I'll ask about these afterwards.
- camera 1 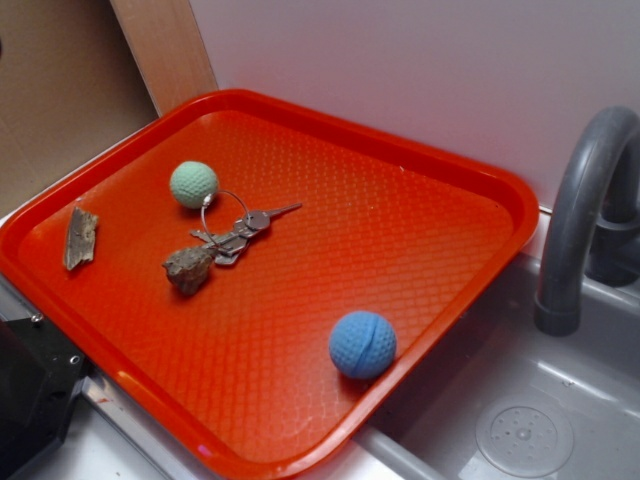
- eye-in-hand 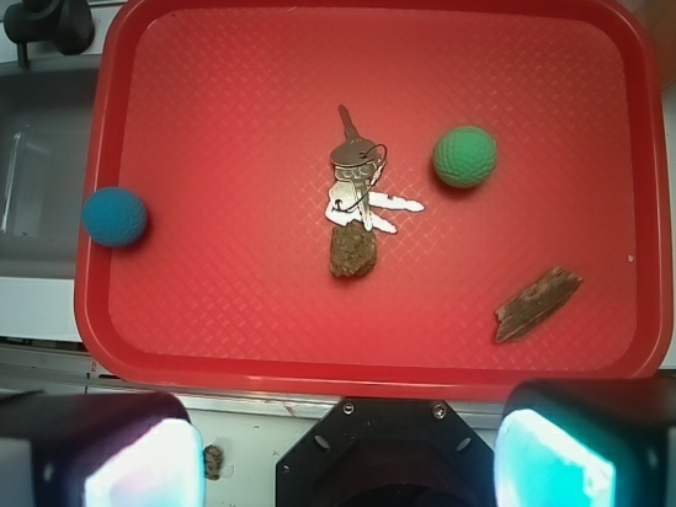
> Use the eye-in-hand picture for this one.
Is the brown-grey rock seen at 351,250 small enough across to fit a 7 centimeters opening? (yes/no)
yes
